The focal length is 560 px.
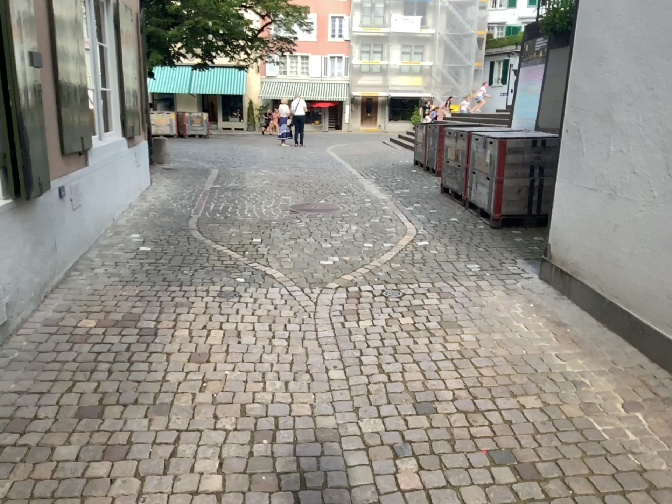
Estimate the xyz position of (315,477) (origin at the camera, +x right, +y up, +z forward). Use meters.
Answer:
(-0.06, -0.86, 2.13)

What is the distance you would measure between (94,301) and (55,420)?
1.38m

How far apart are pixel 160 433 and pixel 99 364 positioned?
0.73 m

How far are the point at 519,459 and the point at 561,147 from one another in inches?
96.9

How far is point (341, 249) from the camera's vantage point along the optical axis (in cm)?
498

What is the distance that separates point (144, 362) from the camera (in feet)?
9.59

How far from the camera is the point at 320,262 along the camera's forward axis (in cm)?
466

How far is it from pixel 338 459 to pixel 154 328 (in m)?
1.58

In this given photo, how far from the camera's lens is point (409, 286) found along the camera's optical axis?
412 centimetres

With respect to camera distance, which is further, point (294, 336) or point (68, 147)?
point (68, 147)

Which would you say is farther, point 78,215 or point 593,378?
point 78,215

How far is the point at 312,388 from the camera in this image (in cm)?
277

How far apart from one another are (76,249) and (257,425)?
2.57 m

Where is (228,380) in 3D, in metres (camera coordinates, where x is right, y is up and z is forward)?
(-0.51, -0.65, 2.80)

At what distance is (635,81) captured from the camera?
124 inches

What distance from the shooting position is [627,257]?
3.20 m

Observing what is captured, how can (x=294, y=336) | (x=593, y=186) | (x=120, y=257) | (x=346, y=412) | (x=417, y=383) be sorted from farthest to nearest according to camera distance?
1. (x=120, y=257)
2. (x=593, y=186)
3. (x=294, y=336)
4. (x=417, y=383)
5. (x=346, y=412)

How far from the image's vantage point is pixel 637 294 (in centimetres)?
311

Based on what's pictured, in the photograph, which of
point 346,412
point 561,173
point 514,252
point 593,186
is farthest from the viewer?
point 514,252

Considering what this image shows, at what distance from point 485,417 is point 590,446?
43 cm

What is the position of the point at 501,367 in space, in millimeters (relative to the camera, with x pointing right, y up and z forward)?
(906, -611, 2947)

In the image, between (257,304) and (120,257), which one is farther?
(120,257)

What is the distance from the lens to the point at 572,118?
3.77 m
